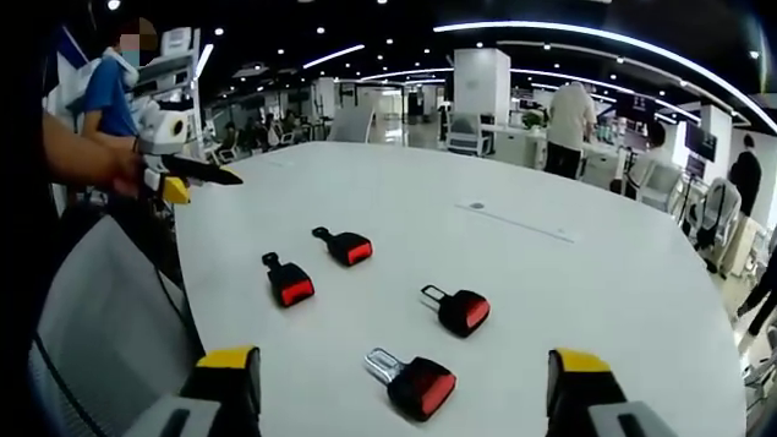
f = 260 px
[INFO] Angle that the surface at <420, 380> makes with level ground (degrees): 6
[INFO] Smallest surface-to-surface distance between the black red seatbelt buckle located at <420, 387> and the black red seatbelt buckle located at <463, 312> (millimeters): 64
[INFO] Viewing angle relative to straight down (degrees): 65
